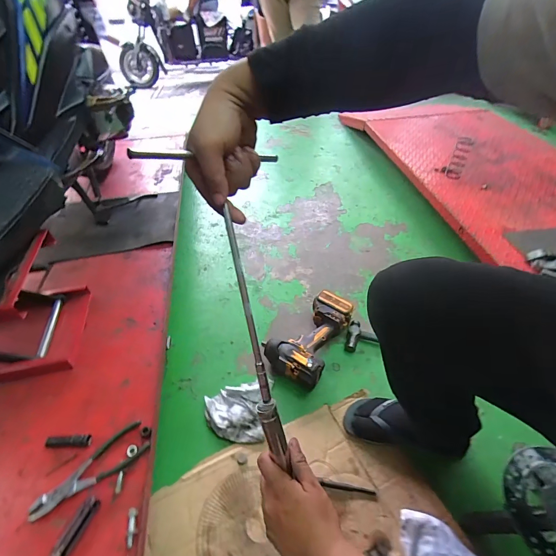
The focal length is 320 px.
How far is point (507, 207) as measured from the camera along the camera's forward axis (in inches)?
44.06

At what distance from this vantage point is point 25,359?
27.10 inches

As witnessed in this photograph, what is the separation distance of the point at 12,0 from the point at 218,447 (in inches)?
41.63

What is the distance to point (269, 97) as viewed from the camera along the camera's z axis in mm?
353

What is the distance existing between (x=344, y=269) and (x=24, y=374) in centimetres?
92.5

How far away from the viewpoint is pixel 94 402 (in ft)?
2.143

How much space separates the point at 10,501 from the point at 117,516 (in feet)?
0.645

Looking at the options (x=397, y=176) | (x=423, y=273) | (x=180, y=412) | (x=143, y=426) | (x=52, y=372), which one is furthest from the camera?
(x=397, y=176)

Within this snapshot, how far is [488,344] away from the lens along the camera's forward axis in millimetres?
523

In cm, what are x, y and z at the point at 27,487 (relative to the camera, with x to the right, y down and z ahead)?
(-43.9, 36.7, 55.7)

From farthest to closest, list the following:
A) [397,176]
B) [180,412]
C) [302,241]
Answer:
[397,176] > [302,241] > [180,412]

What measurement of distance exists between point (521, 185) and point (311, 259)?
0.865 meters

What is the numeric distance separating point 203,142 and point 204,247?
2.986 feet

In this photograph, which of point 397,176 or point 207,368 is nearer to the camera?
point 207,368

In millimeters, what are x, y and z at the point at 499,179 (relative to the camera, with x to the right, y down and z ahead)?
(871, -388, 1251)

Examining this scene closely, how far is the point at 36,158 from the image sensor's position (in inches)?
23.01

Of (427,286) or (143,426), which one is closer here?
(427,286)

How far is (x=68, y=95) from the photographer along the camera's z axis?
2.624 ft

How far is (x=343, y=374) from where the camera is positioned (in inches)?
32.73

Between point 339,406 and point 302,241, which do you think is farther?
point 302,241

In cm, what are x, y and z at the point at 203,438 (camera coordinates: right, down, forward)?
(-17.6, 37.8, 75.0)

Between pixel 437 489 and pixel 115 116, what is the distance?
1.377m

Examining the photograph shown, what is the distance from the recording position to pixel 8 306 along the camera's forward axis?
56.7 cm
